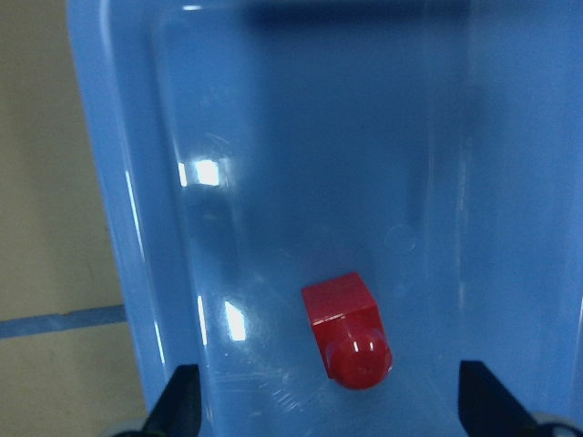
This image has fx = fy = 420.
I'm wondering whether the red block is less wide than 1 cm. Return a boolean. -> false
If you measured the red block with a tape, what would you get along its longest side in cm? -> 5.4 cm
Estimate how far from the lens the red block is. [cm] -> 19.2 cm
